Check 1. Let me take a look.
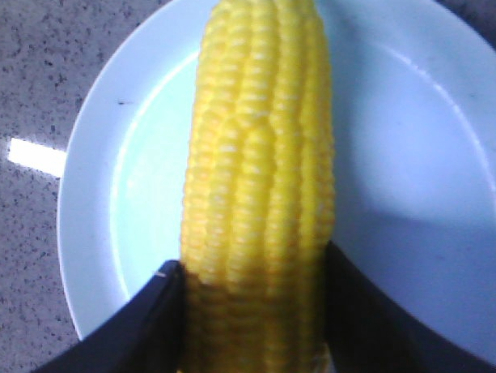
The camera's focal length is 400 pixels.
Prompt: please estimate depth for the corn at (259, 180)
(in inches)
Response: 4.0 inches

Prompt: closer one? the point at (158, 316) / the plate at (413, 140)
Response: the point at (158, 316)

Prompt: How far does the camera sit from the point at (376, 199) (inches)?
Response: 5.4 inches

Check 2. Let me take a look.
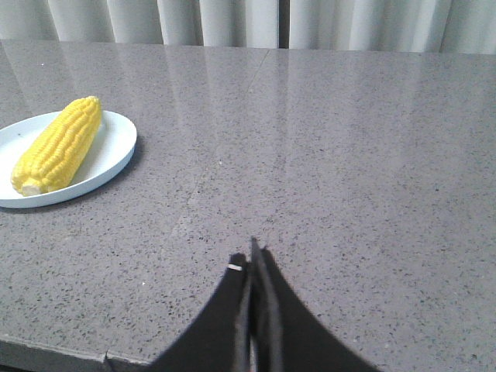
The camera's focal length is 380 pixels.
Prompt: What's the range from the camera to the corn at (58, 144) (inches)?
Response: 15.4 inches

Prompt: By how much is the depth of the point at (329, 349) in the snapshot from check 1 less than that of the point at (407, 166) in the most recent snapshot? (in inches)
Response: 13.3 inches

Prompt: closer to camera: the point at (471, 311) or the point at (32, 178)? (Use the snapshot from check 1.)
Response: the point at (471, 311)

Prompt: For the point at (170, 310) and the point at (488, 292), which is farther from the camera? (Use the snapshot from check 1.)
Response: the point at (488, 292)

